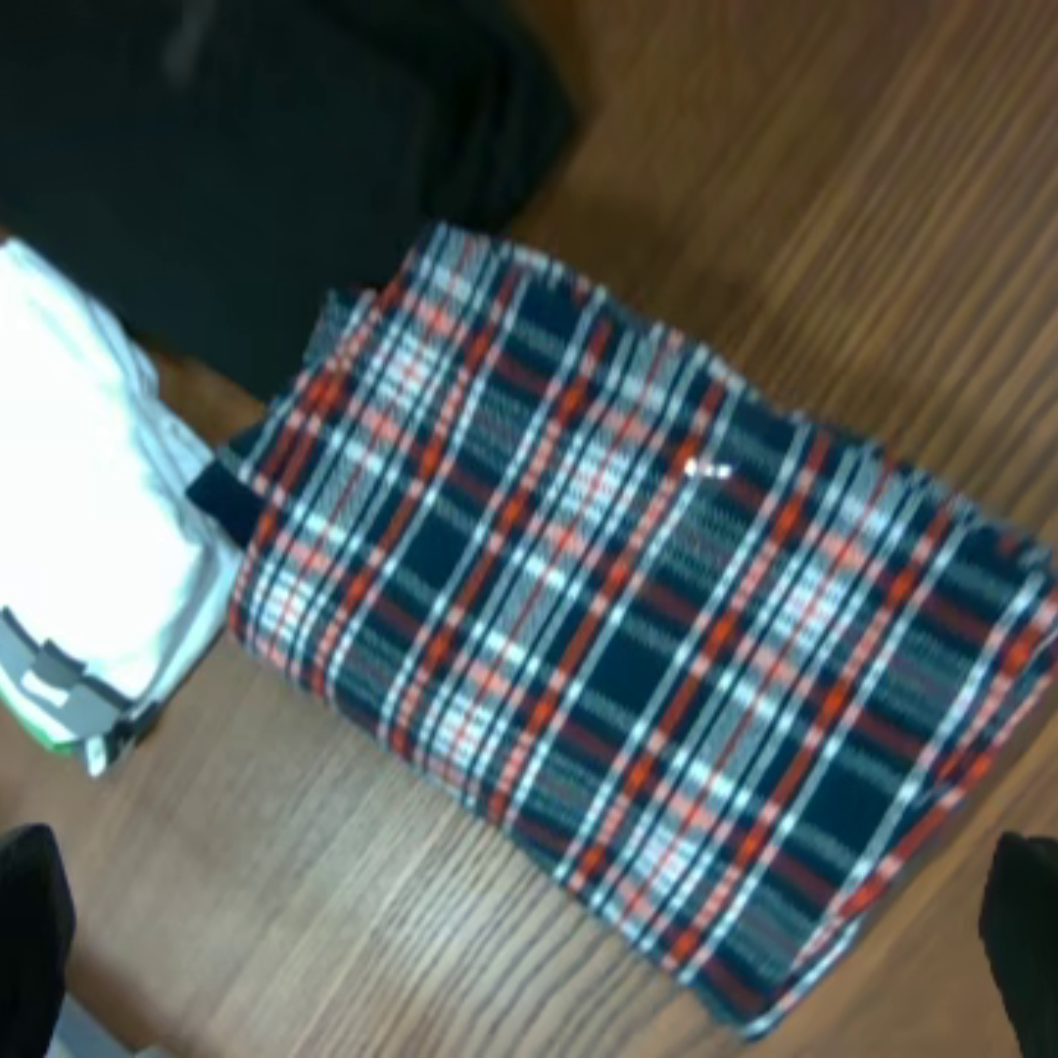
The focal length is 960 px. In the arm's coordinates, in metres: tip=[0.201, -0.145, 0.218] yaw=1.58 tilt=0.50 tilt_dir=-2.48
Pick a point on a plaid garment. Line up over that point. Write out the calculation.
Plaid garment: pixel (659, 615)
Going straight down, the gripper lands at: (761, 621)
Gap right in the image ≈ -0.029 m
Gap up in the image ≈ 0.001 m
Image right, in the arm's axes = (cos(yaw), sin(yaw)) = (cos(1.58), sin(1.58)) = (-0.009, 1.000)
Image up, in the arm's axes = (-sin(yaw), cos(yaw)) = (-1.000, -0.009)
Move = gap right × image right + gap up × image up = -0.029 × (-0.009, 1.000) + 0.001 × (-1.000, -0.009) = (-0.001, -0.029) m
New position = tip + move = (0.201, -0.145) + (-0.001, -0.029) = (0.200, -0.174) m
Length of the move = √((-0.001)² + (-0.029)²) = 0.029 m
Already lined up (within 0.02 m)? 0.029 ≥ 0.02, so no
